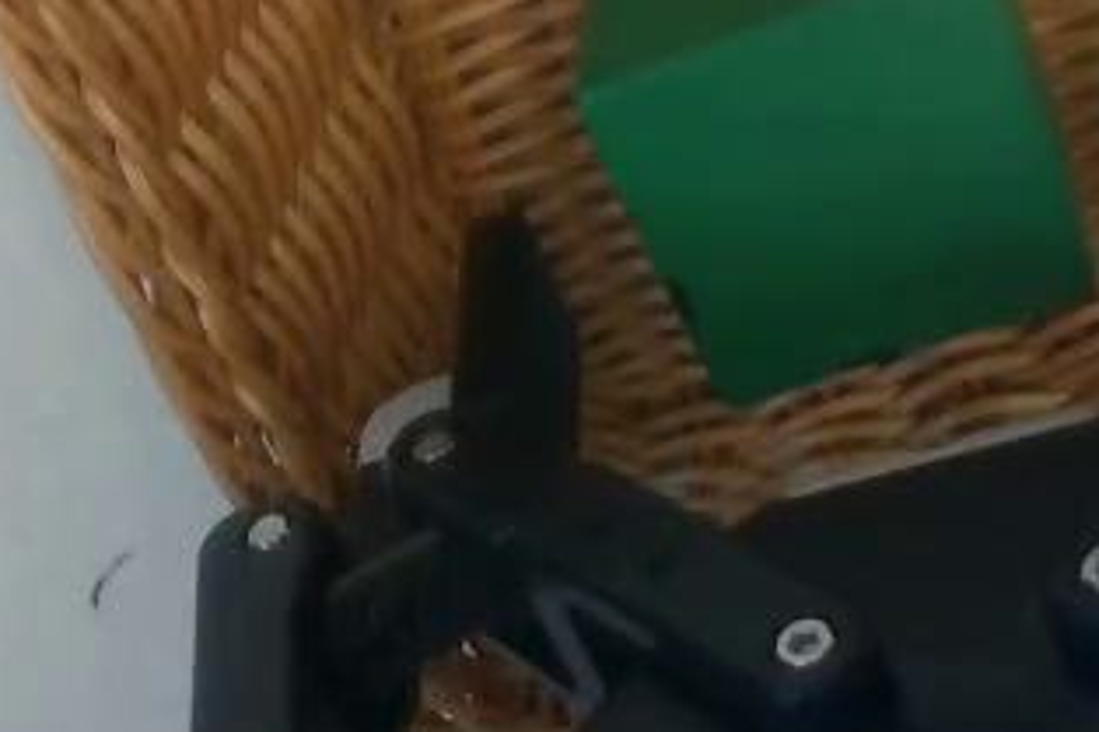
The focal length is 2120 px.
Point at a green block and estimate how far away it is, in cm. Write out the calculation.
Pixel: (834, 106)
Opposite edges: (611, 184), (1032, 40)
Size in pixels = √((1032 - 611)² + (184 - 40)²) = 445 px
True size ≈ 5.2 cm
Depth = focal length · true size / size in pixels = 2120 · 5.2 / 445 = 24.8 cm
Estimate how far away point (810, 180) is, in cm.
25.4
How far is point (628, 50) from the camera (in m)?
0.255
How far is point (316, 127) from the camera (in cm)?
29.3
